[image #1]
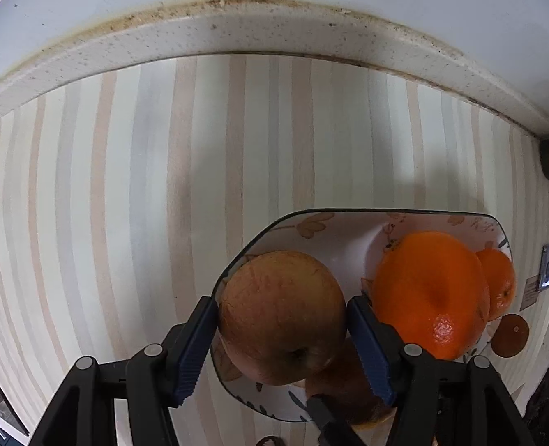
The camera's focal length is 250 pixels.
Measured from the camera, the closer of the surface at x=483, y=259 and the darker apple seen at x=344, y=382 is the darker apple seen at x=344, y=382.
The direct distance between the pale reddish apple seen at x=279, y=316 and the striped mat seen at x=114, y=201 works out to 13 centimeters.
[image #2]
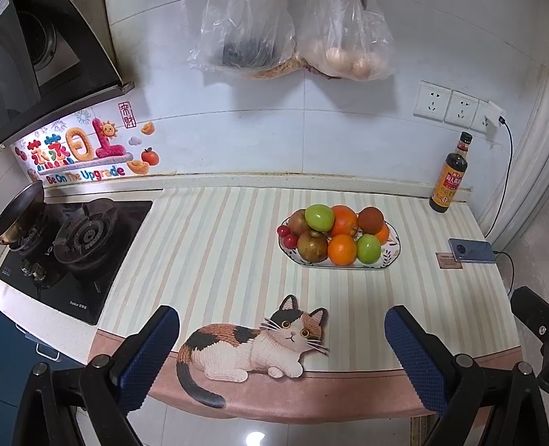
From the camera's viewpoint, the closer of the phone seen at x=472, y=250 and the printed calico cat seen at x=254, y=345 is the printed calico cat.
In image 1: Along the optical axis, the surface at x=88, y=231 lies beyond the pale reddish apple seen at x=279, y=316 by 6 centimeters.
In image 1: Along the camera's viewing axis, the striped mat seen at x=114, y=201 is 15 centimeters out.
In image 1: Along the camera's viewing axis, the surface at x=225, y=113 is 15 centimeters out.
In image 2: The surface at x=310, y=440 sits 79 centimeters from the camera.
